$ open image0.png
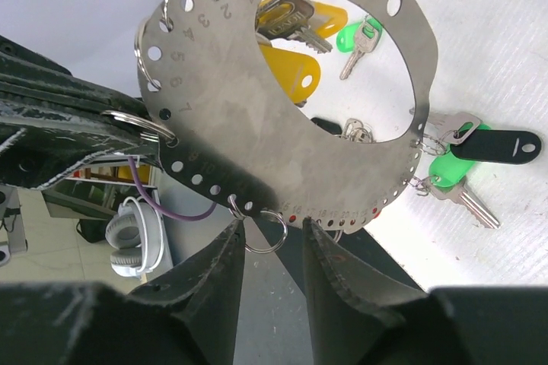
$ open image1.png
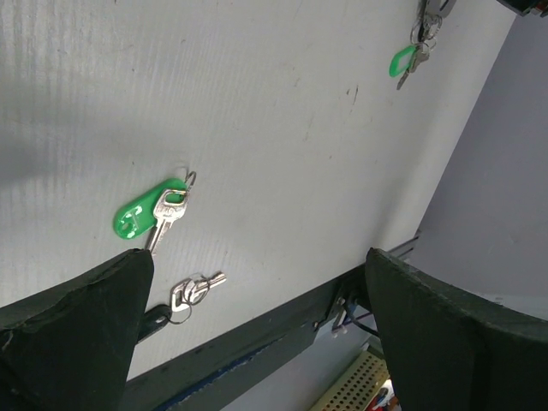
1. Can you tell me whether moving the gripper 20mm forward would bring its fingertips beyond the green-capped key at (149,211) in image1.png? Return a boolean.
false
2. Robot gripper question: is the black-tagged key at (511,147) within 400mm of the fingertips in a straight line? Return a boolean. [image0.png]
true
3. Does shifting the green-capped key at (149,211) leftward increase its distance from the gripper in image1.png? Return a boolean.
true
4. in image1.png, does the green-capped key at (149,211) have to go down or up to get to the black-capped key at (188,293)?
down
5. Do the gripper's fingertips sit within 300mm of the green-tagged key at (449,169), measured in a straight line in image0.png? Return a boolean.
true
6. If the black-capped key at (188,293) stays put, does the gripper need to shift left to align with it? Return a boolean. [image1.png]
true
